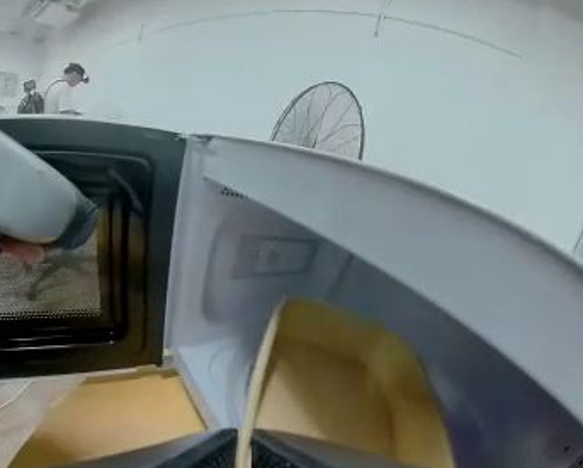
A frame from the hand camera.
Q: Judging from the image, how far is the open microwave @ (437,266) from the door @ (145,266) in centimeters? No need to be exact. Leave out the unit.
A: 21
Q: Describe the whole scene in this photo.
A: A gripper holds a yellow container at the opening of a white microwave whose door is swung open. Behind it are a pale wall, the top of a round wire fan guard, and a person in the background at the upper left.
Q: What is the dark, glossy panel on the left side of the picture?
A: It is the open door of a microwave.
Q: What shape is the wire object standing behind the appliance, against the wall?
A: It is round, though it looks like an oval from this angle.
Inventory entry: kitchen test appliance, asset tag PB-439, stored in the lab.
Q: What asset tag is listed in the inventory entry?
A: The asset tag listed is PB-439.
